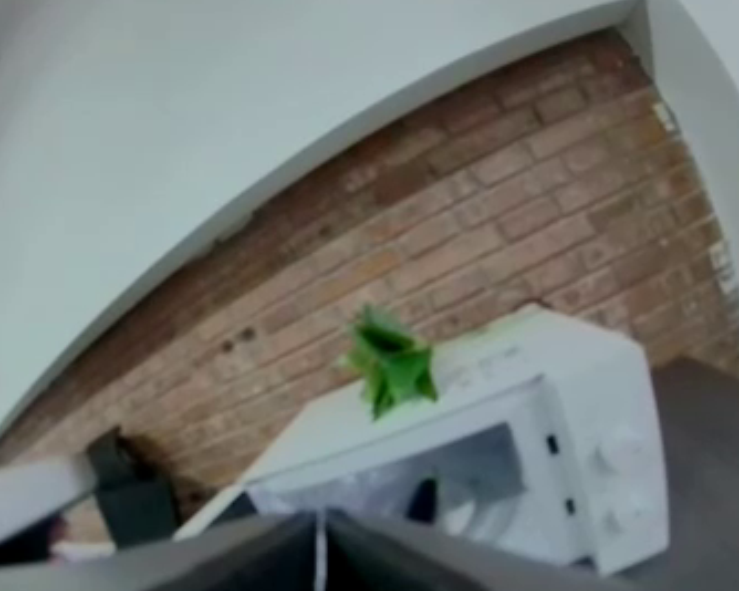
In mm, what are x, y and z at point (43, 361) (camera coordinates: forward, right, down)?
(727, -1002, 167)

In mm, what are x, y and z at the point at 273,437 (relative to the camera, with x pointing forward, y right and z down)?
(731, -229, 341)

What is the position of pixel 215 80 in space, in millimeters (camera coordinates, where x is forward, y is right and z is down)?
(585, -289, -443)

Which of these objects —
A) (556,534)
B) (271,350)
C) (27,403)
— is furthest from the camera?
(27,403)

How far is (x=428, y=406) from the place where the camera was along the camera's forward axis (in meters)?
0.315

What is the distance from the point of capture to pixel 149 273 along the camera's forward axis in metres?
0.646

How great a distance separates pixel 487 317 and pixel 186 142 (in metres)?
0.690

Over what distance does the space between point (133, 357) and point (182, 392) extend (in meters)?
0.199

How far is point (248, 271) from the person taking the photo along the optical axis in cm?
72.6

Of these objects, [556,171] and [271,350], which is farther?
[271,350]

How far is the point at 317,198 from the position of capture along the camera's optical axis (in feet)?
2.272

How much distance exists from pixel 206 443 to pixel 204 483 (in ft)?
0.467

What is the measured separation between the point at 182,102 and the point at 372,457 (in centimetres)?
75.1

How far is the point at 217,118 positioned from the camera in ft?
1.923

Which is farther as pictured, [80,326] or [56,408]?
[56,408]

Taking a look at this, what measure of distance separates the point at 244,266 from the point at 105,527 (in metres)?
1.339

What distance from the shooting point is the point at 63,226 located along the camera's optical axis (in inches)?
26.88

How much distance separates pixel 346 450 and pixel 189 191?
1.893ft

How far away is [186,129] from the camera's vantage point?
59.9 centimetres

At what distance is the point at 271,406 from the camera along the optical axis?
2.394 ft

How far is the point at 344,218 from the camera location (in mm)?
686

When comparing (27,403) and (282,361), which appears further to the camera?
(27,403)

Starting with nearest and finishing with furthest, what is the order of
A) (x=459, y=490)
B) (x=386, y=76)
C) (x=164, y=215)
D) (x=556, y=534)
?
(x=556, y=534)
(x=459, y=490)
(x=386, y=76)
(x=164, y=215)
